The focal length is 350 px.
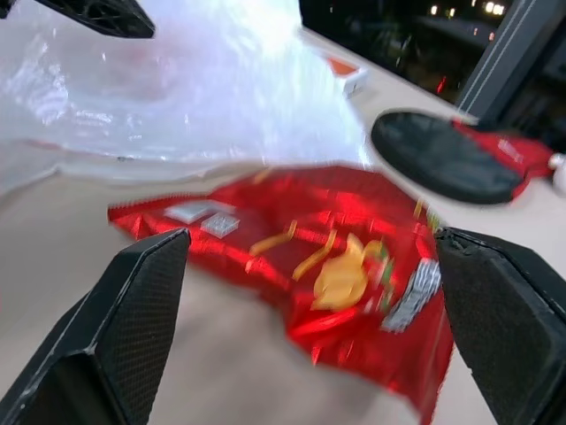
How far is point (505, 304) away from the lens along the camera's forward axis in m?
0.066

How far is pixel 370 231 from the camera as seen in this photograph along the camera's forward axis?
0.610ft

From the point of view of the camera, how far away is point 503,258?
0.073m

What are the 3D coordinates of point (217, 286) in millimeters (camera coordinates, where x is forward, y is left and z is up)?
(207, 36, -44)

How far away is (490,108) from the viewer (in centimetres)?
72.5

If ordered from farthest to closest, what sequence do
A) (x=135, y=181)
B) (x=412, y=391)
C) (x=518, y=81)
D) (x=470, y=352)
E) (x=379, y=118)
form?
(x=518, y=81) > (x=379, y=118) > (x=135, y=181) > (x=412, y=391) > (x=470, y=352)

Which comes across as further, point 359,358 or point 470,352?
point 359,358

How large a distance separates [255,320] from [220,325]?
0.76 inches

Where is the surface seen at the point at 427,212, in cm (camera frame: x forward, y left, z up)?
(19.8, -8.5, -0.1)

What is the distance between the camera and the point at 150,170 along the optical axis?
0.876 ft

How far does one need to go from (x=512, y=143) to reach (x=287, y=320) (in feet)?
1.391

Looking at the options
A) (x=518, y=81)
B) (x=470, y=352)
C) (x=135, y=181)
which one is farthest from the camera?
(x=518, y=81)

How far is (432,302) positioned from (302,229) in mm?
76

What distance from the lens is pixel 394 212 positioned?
0.192 metres

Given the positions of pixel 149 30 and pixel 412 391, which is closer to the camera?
pixel 412 391

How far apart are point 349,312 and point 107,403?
118 millimetres

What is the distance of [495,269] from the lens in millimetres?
70

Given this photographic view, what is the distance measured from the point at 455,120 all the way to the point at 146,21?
41.3 centimetres

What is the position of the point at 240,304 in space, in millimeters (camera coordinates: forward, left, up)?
(201, 22, -53)

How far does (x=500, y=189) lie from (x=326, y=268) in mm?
273

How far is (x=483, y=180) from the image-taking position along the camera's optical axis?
1.175 ft

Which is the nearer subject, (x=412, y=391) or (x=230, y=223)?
(x=412, y=391)

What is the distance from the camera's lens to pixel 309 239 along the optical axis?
19.3 cm
